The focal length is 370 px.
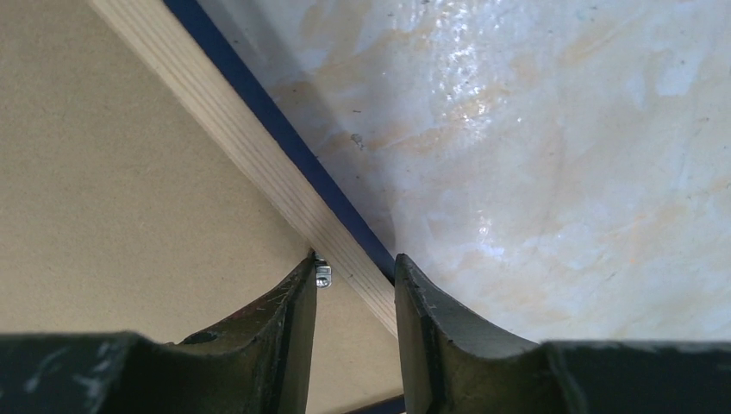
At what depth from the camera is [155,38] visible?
9.7 centimetres

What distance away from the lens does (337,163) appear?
13.4 centimetres

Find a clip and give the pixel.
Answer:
(322, 276)

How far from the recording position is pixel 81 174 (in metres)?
0.127

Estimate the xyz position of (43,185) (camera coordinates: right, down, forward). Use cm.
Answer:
(-11.3, -0.8, 12.9)

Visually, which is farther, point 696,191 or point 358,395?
point 358,395

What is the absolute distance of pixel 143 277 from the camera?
0.514 ft

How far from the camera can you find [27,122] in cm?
11.5

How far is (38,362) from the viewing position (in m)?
0.032

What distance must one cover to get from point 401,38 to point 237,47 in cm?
4.9

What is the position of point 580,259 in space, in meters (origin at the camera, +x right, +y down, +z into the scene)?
(0.096, 0.022, 0.166)

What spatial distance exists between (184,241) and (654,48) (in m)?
0.175

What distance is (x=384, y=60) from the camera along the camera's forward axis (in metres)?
0.113

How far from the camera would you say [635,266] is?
0.169 m

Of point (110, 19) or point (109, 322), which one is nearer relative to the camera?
point (110, 19)

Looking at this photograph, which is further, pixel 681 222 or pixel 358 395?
pixel 358 395

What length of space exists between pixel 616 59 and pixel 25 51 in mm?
174

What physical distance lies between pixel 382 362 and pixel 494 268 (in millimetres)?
79
